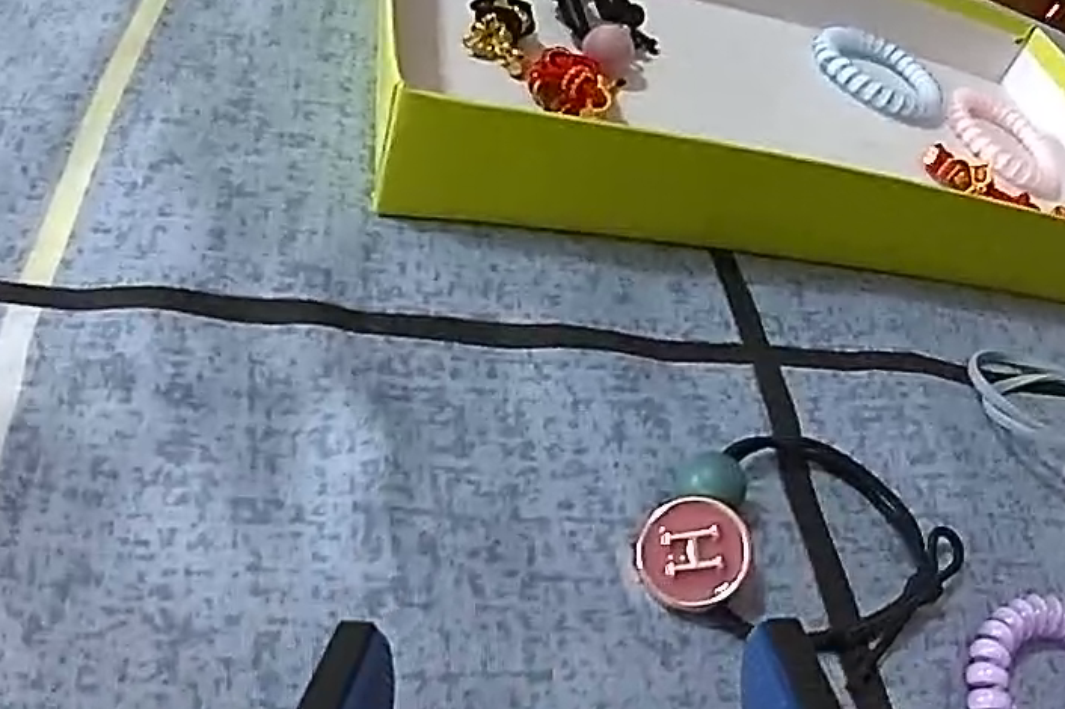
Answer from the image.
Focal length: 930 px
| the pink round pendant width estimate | 2.0cm |
